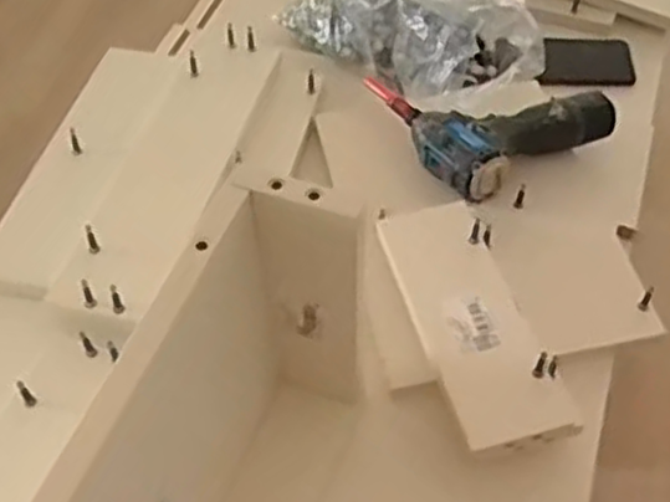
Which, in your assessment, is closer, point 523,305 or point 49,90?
point 523,305

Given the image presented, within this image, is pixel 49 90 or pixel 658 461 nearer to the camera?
pixel 658 461

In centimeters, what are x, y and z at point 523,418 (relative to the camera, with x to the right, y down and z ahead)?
(15.2, 13.4, 70.2)

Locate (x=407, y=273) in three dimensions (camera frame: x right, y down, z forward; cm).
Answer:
(6.4, 2.1, 78.5)

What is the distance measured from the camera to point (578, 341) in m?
0.767

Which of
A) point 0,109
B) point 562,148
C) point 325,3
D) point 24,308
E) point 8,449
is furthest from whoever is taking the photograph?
point 0,109

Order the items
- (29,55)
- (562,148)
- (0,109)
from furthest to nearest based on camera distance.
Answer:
(29,55) → (0,109) → (562,148)

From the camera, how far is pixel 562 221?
0.868m

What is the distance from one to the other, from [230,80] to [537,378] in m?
0.499

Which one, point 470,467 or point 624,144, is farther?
point 624,144

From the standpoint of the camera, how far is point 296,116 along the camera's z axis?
0.979 m

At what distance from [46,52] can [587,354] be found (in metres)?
2.023

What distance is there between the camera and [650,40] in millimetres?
1070

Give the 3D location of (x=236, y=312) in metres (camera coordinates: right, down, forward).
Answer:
(-0.087, 0.054, 0.785)

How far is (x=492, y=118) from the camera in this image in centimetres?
90.4

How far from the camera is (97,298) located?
2.546 feet

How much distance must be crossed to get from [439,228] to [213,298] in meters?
0.220

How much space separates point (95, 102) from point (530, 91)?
1.626 feet

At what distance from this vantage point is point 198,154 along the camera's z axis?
920mm

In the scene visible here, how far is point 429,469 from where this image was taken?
2.430ft

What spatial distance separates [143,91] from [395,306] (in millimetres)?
406

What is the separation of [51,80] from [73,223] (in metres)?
1.550

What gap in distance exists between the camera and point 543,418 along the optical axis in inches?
27.72
